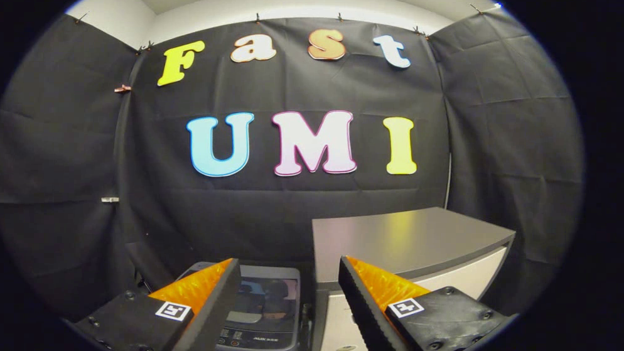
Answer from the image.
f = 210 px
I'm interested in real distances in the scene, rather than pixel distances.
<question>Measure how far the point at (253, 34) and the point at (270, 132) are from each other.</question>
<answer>67 centimeters.</answer>
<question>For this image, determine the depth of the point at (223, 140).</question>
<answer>80 centimeters.</answer>
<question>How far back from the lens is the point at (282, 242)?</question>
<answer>82 centimeters.</answer>
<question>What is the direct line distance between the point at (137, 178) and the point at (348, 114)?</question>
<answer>108 centimeters.</answer>
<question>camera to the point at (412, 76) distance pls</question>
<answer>87 centimeters.</answer>
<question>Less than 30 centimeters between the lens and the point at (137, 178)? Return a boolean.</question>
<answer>False</answer>
